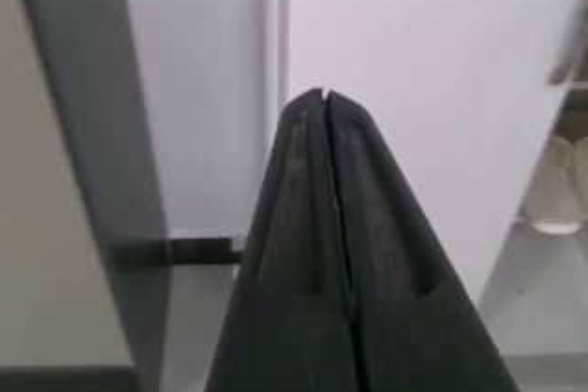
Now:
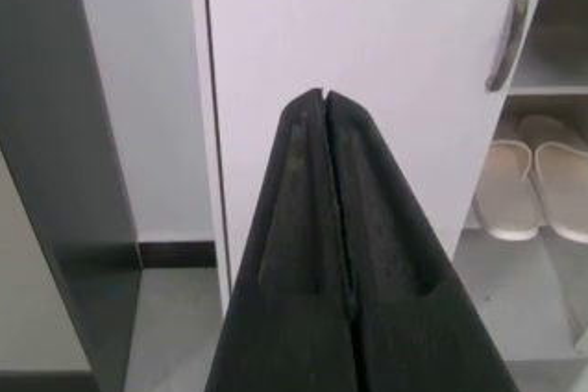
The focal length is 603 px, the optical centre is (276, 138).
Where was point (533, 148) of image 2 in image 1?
[573, 143]
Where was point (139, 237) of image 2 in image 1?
[170, 234]
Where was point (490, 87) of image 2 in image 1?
[553, 81]
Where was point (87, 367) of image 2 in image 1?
[130, 361]
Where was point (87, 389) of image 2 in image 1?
[127, 384]
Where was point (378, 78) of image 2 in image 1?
[444, 73]
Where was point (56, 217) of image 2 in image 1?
[108, 212]
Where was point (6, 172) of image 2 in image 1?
[68, 167]
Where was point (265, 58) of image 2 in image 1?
[335, 53]
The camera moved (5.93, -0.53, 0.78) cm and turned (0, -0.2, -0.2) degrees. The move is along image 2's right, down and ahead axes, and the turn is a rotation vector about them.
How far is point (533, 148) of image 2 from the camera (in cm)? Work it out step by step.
Same point in image 1: (573, 143)
Lens distortion: small
Corrected for the turn = (573, 143) rotated by (0, 0.2, 0.2) degrees = (576, 144)
Shift in x = 576 − 533 = 43 px
Pixels from centre = 576 − 276 = 300 px
Depth = (focal length × move right − pixels from centre × move ahead) ÷ shift = (603 × 5.93 − 300 × 0.78) ÷ 43 = (3575.79 − 234) ÷ 43 = 3341.79 ÷ 43 = 77.7 cm
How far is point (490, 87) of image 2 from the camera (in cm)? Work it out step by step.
Same point in image 1: (553, 81)
Lens distortion: small
Corrected for the turn = (553, 81) rotated by (0, 0.2, 0.2) degrees = (556, 82)
Shift in x = 556 − 490 = 66 px
Pixels from centre = 556 − 276 = 280 px
Depth = (focal length × move right − pixels from centre × move ahead) ÷ shift = (603 × 5.93 − 280 × 0.78) ÷ 66 = (3575.79 − 218.4) ÷ 66 = 3357.39 ÷ 66 = 50.9 cm
